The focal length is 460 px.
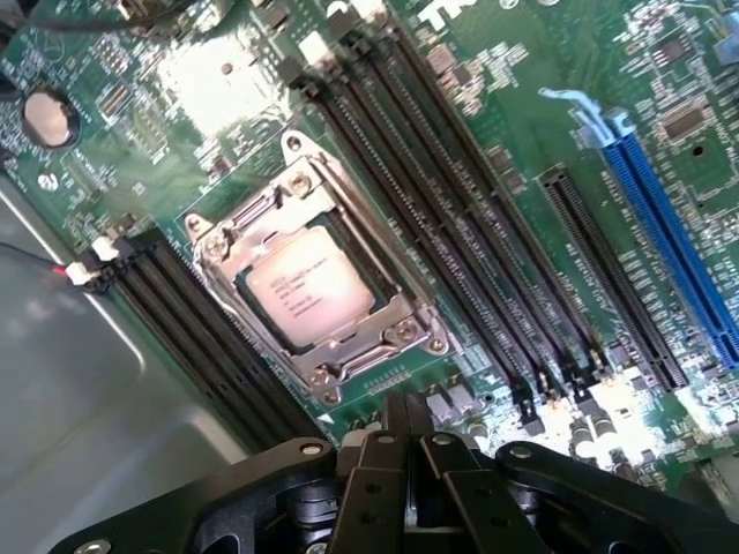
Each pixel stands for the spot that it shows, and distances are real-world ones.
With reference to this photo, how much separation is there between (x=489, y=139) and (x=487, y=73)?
2.0cm

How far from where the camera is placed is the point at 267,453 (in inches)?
4.03

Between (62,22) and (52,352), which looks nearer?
(62,22)

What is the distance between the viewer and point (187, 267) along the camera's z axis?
198mm

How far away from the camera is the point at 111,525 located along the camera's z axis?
7.6cm

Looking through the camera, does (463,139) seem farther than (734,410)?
No

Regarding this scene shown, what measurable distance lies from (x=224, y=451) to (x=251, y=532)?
152mm

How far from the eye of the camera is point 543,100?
145mm

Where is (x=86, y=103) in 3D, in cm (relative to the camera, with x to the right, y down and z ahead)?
(-11.3, -7.2, 17.9)

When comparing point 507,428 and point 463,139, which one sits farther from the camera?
point 507,428

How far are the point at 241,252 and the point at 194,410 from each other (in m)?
0.10

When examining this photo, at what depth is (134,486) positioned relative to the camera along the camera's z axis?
18.5 centimetres

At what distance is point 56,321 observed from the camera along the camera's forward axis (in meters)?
0.19

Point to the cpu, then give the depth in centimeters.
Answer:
(306,290), 18.0 centimeters

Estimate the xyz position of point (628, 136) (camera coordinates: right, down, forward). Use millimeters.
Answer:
(77, -43, 133)

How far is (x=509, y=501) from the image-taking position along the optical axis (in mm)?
81

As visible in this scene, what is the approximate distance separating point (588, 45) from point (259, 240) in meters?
0.13

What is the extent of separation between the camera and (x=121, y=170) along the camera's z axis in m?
0.19
